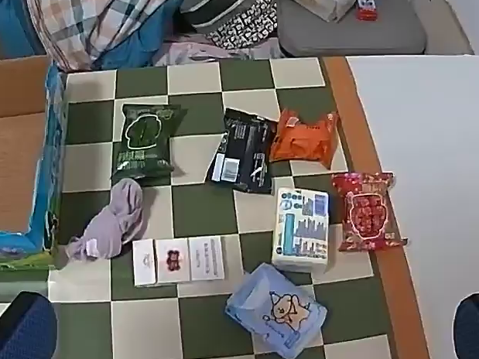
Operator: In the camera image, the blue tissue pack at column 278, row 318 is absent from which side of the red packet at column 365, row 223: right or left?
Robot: right
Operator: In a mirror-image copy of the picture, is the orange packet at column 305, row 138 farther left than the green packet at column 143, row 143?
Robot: yes
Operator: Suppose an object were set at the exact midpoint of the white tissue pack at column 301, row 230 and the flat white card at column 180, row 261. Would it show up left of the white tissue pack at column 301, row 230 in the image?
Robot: yes
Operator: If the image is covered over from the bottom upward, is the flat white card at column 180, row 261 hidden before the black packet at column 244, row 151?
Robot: yes
